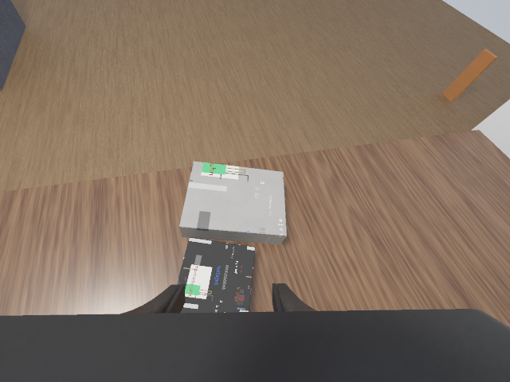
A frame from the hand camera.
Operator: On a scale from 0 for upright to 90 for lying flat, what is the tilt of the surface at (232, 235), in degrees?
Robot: 1
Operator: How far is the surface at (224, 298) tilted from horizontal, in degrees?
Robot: 0
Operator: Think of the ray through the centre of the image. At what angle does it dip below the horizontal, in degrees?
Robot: 56
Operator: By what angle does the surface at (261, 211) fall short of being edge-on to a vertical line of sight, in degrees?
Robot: 90
